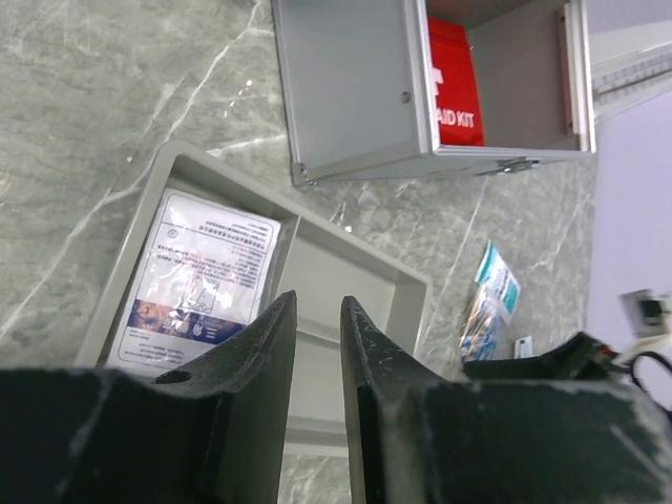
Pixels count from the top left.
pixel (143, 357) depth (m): 0.196
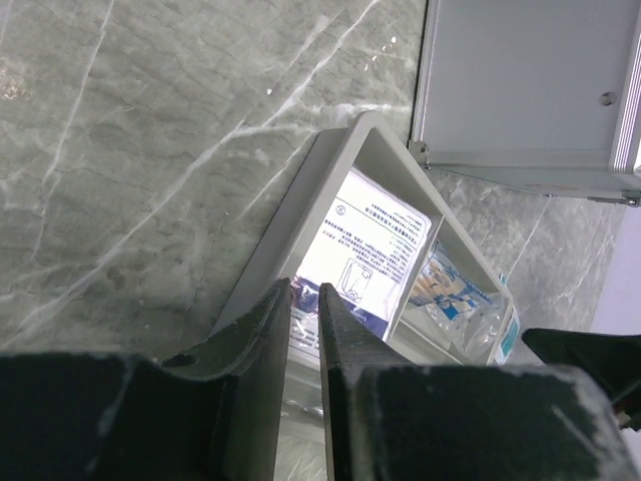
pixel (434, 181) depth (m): 0.277
